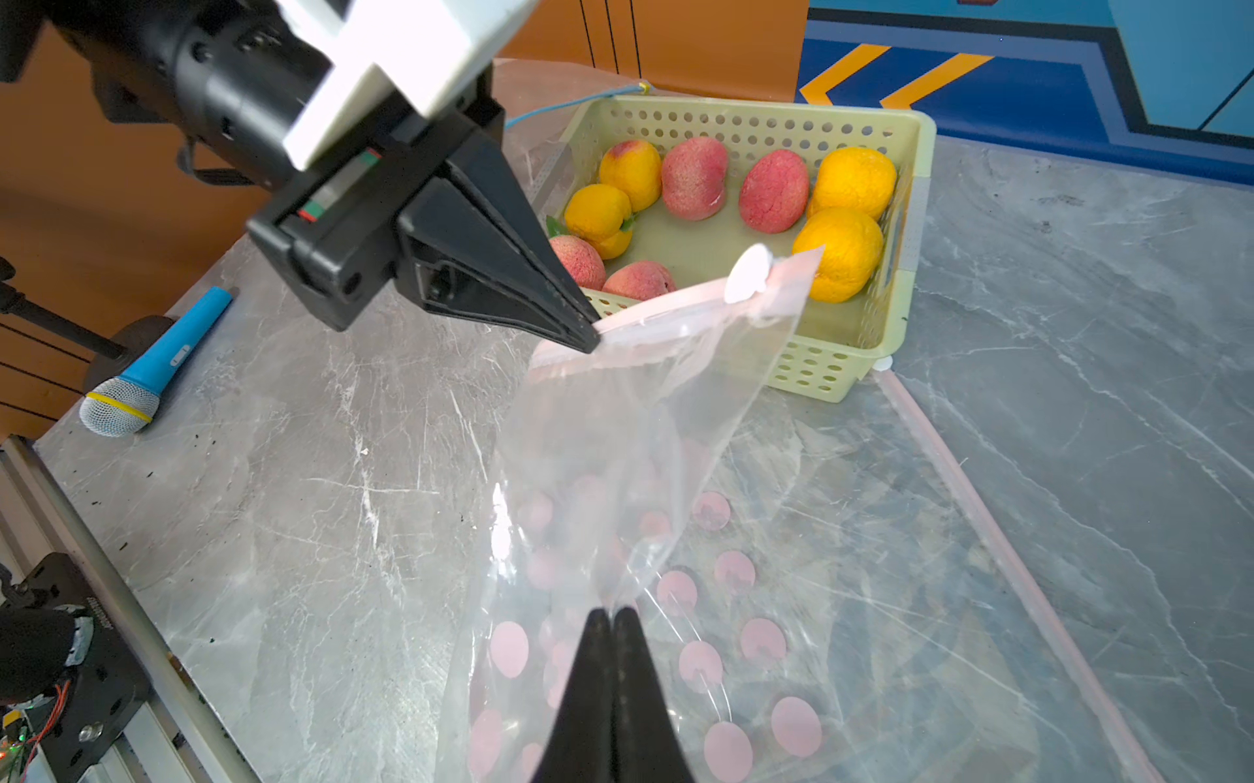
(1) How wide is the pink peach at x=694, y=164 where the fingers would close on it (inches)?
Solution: 2.2 in
